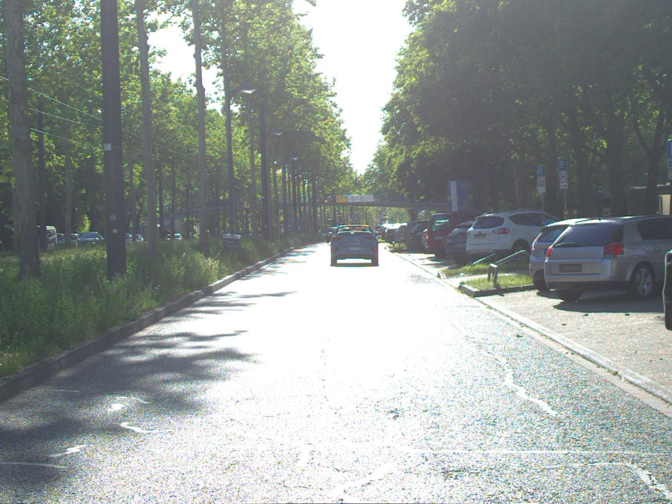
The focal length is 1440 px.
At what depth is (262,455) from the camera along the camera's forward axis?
945 cm

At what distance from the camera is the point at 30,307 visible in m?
15.4

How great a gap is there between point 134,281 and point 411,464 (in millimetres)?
13733

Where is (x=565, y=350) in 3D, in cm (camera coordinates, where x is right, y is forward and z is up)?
(274, 1715, -117)

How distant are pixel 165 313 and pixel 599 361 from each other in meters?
8.38

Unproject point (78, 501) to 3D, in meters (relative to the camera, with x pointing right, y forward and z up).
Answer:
(-1.41, 7.87, -1.35)

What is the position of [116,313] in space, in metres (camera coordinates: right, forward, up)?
(-2.79, 18.27, -0.78)

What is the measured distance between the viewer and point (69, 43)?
66.0 metres

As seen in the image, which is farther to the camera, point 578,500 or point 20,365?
point 20,365

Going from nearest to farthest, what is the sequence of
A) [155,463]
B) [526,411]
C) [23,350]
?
[155,463]
[526,411]
[23,350]

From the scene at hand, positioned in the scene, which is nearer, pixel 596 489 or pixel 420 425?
pixel 596 489

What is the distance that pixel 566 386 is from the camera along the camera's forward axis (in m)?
13.4

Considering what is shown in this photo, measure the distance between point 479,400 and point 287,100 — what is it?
67.8 m

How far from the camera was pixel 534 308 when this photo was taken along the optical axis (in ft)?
80.9

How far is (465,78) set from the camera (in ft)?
213

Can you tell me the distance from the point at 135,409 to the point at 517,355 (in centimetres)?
598

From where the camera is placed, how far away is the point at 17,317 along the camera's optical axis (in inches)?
582

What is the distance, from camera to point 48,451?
9.82 m

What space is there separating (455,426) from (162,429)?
219cm

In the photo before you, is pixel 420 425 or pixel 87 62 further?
pixel 87 62

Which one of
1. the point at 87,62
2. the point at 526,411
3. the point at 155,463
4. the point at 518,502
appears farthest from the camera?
the point at 87,62

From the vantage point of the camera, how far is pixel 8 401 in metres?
11.9

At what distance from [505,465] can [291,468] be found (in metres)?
1.35
